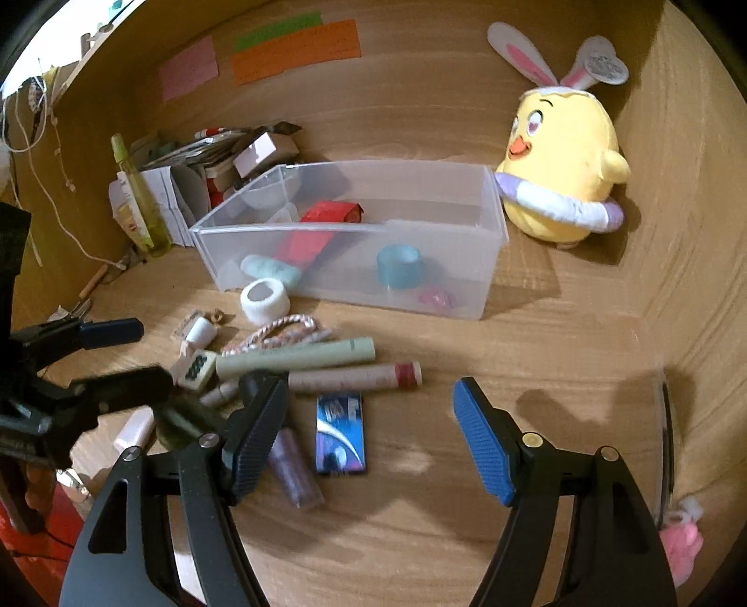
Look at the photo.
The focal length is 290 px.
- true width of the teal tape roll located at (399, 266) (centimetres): 3
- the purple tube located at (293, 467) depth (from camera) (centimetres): 13
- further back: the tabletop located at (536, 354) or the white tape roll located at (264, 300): white tape roll
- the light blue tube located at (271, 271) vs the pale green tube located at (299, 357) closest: pale green tube
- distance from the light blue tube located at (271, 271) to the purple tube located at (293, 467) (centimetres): 16
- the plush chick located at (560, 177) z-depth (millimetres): 194
